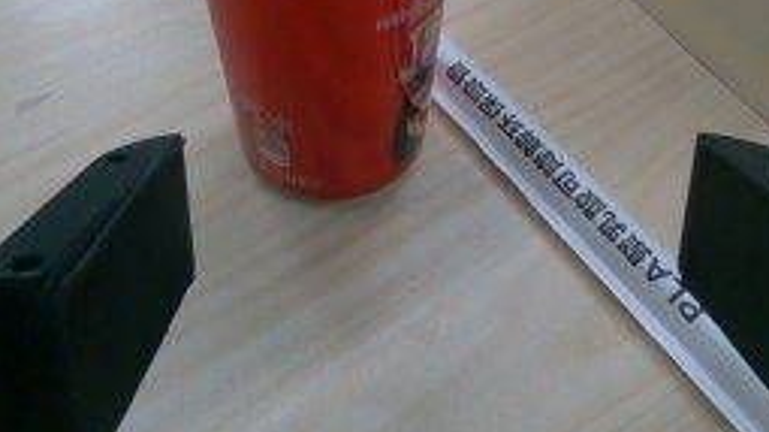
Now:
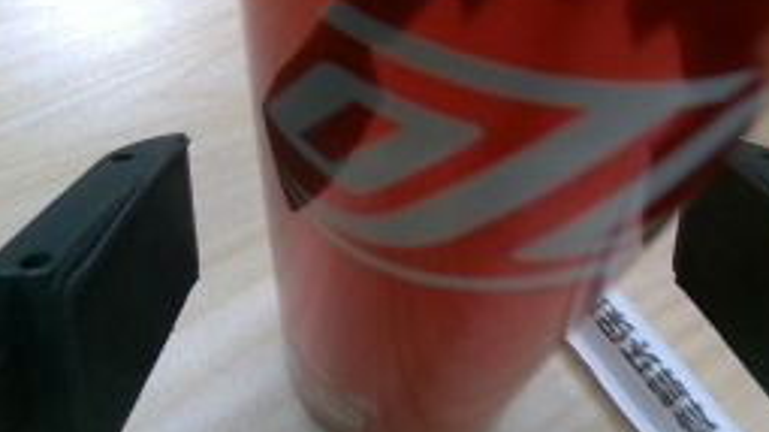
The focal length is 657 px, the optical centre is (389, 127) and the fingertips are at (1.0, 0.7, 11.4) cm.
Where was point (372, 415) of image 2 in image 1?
[294, 140]
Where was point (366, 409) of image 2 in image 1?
[288, 133]
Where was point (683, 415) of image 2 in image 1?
[539, 160]
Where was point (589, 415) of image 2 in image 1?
[476, 176]
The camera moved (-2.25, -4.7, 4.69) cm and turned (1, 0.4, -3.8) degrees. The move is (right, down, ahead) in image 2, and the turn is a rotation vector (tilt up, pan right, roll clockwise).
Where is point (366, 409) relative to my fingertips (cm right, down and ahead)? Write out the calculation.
In image 1: (288, 133)
Lens distortion: small
With the camera's turn undone = (288, 133) rotated by (-1, -0.4, 3.8) degrees = (283, 138)
Disparity in y = 138 - 409 = -271 px
Pixels from centre = 138 - 127 = 11 px
Depth = (focal length * move down - pixels from centre * move ahead) / disparity = (657 * (-4.7) - 11 * 4.69) / (-271) = (-3087.9 - 51.59) / (-271) = -3139.49 / (-271) = 11.6 cm
Right of the camera = (x - centre x) * depth / focal length = (366 - 389) * 11.6 / 657 = -0.4 cm
Down from the camera = (y - centre y) * depth / focal length = (409 - 127) * 11.6 / 657 = 5.0 cm
From the fingertips = (right, down, depth) - fingertips = (-0.4, 5.0, 11.6) - (1.0, 0.7, 11.4) = (-1.4, 4.3, 0.2) cm
Between the fingers? no
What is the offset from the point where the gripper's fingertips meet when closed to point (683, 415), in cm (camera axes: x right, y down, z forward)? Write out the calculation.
In image 1: (539, 160)
Lens distortion: small
With the camera's turn undone = (539, 160) rotated by (-1, -0.4, 3.8) degrees = (531, 181)
Disparity in y = 181 - 415 = -234 px
Pixels from centre = 181 - 127 = 54 px
Depth = (focal length * move down - pixels from centre * move ahead) / disparity = (657 * (-4.7) - 54 * 4.69) / (-234) = (-3087.9 - 253.26) / (-234) = -3341.16 / (-234) = 14.3 cm
Right of the camera = (x - centre x) * depth / focal length = (683 - 389) * 14.3 / 657 = 6.4 cm
Down from the camera = (y - centre y) * depth / focal length = (415 - 127) * 14.3 / 657 = 6.3 cm
From the fingertips = (right, down, depth) - fingertips = (6.4, 6.3, 14.3) - (1.0, 0.7, 11.4) = (5.4, 5.6, 2.9) cm
Between the fingers? no
